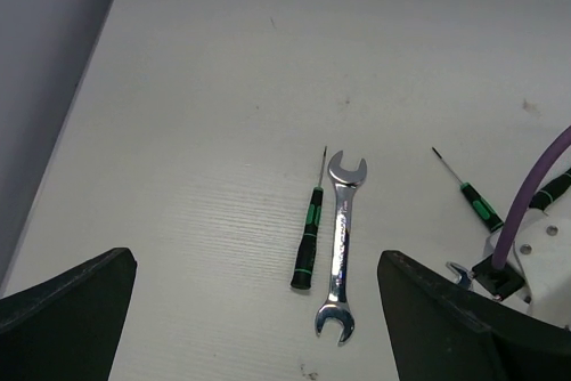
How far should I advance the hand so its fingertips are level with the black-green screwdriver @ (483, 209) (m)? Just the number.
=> 0.180
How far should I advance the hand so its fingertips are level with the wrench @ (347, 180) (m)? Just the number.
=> 0.213
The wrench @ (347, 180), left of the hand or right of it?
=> right
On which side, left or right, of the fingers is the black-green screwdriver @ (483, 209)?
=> right
